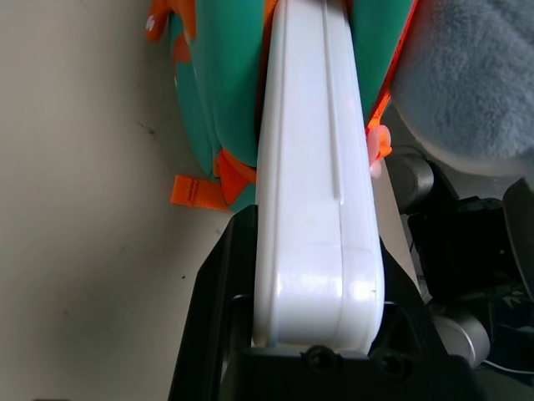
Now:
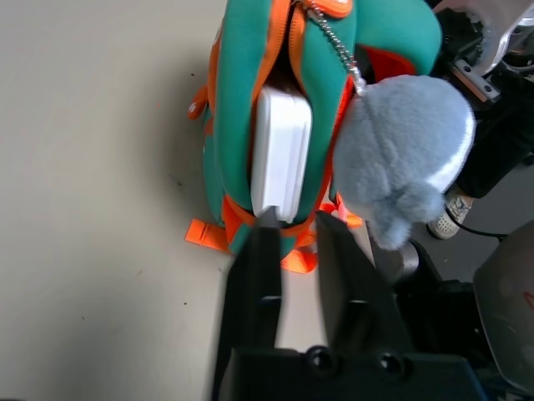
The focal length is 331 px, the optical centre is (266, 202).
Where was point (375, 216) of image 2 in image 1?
moved
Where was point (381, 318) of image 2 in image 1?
on the gripper
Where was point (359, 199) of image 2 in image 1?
moved
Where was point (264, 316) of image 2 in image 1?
on the gripper
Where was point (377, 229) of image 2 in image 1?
moved
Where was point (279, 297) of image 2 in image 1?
on the gripper
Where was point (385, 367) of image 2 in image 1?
on the gripper
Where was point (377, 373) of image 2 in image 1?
on the gripper
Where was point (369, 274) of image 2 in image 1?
on the gripper
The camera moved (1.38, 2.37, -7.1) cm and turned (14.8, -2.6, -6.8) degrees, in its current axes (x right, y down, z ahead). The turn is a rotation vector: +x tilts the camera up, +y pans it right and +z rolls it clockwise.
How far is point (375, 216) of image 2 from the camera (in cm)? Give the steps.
Match in image 1: it moved, so can't triangulate
Depth ~ 15.1 cm
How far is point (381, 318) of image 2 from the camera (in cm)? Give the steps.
Match in image 1: it moves with the camera, so can't triangulate
Depth ~ 8.0 cm
